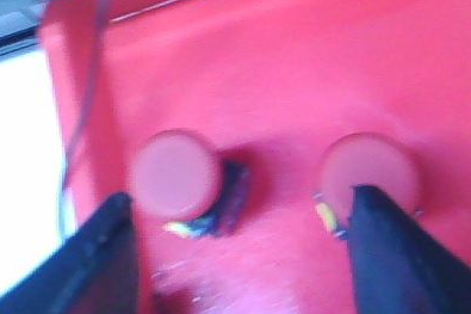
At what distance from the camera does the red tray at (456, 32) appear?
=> I'd say 308 mm.
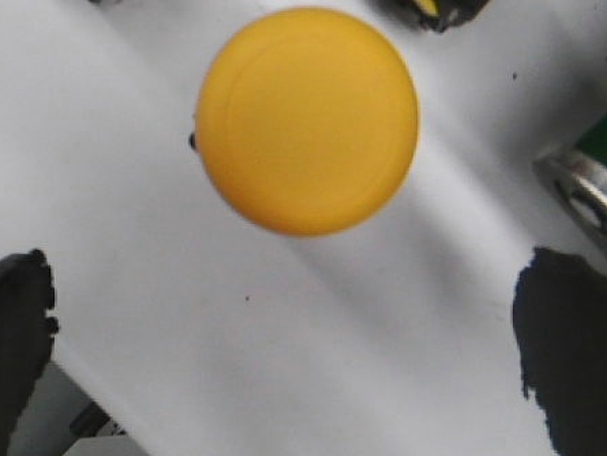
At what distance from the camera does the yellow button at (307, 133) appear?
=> I'd say 113 mm.
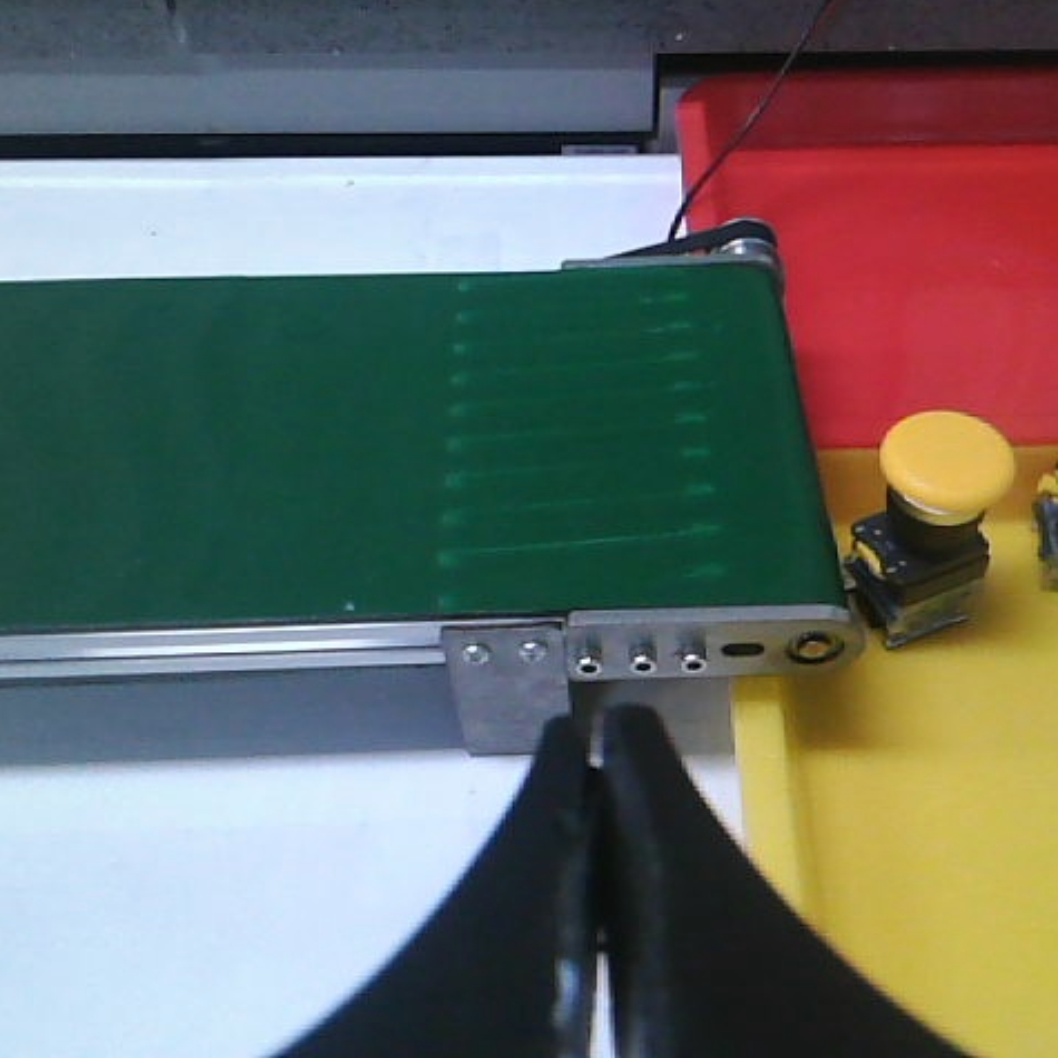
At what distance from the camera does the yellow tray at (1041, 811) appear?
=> I'd say 325 mm.
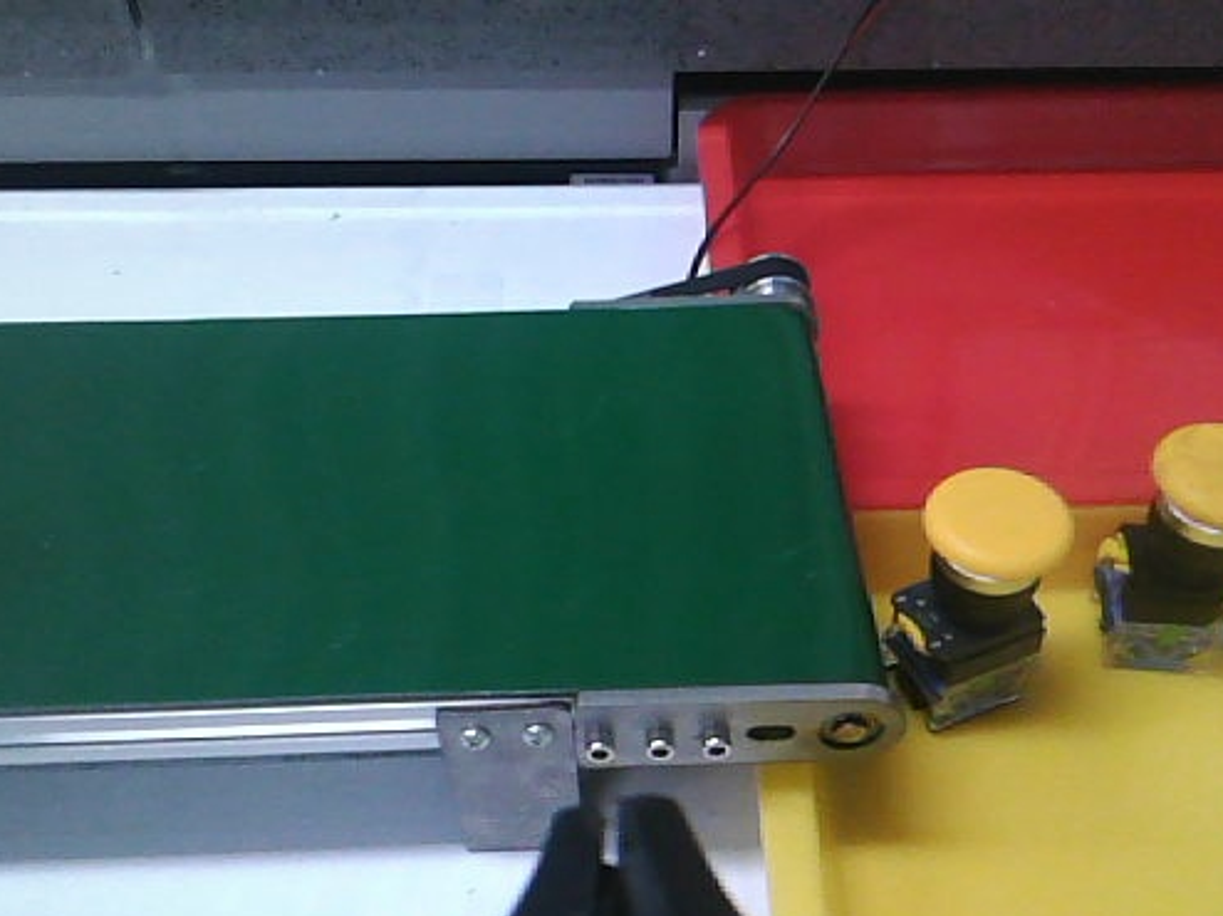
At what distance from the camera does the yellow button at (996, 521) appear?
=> I'd say 317 mm.
